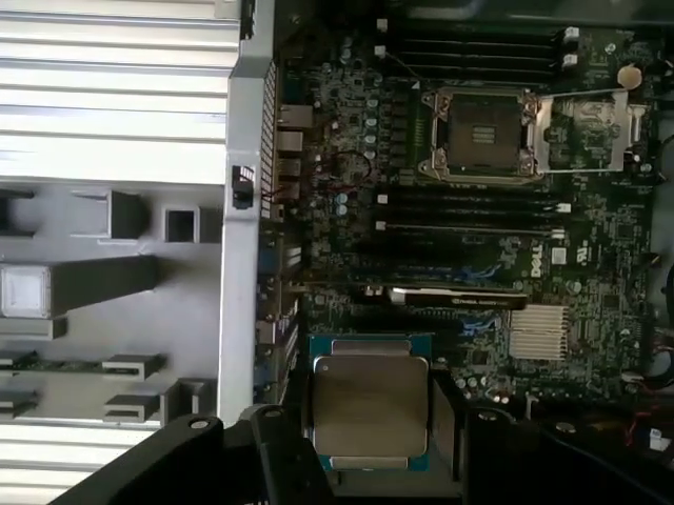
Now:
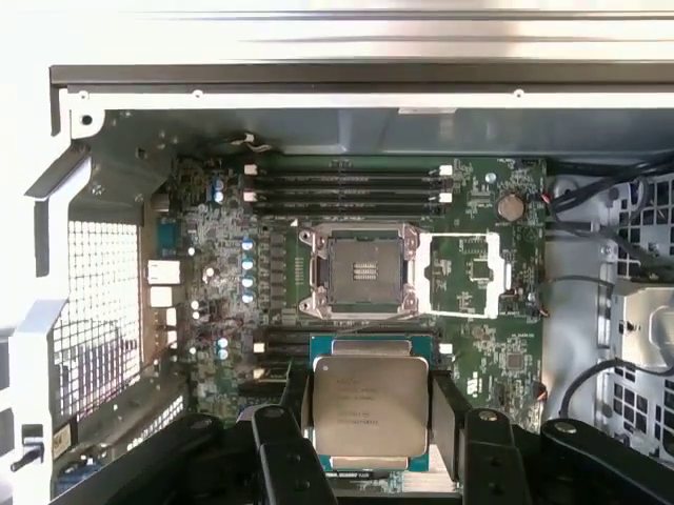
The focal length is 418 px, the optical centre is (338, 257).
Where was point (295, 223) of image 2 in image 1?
[417, 86]
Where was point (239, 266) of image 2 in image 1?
[360, 126]
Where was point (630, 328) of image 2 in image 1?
out of view
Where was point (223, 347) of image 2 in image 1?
[343, 203]
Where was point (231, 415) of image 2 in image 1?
[343, 274]
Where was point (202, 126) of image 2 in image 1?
out of view
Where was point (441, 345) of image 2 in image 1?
[559, 205]
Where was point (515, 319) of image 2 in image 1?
[626, 189]
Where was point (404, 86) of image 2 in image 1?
out of view
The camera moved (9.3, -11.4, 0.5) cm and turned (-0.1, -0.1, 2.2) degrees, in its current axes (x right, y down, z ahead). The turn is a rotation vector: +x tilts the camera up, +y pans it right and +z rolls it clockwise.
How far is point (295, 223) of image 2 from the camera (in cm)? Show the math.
Match in image 1: (417, 86)
Lens distortion: small
With the camera's turn undone = (417, 86) rotated by (0.1, 0.1, -2.2) degrees = (411, 82)
Disparity in y = 82 - 223 = -141 px
Pixels from centre = 82 - 257 = -175 px
Depth = (focal length * move down - pixels from centre * move ahead) / disparity = (418 * (-11.4) - (-175) * 0.5) / (-141) = (-4765.2 - (-87.5)) / (-141) = -4677.7 / (-141) = 33.2 cm
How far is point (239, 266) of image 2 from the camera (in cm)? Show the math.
Match in image 1: (360, 126)
Lens distortion: small
With the camera's turn undone = (360, 126) rotated by (0.1, 0.1, -2.2) degrees = (356, 124)
Disparity in y = 124 - 266 = -142 px
Pixels from centre = 124 - 257 = -133 px
Depth = (focal length * move down - pixels from centre * move ahead) / disparity = (418 * (-11.4) - (-133) * 0.5) / (-142) = (-4765.2 - (-66.5)) / (-142) = -4698.7 / (-142) = 33.1 cm
